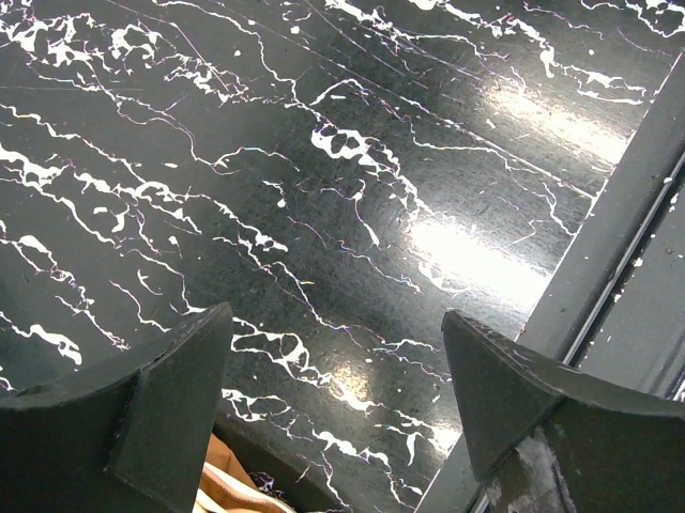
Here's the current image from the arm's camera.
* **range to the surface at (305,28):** 321 mm
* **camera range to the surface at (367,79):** 313 mm
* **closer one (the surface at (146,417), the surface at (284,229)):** the surface at (146,417)
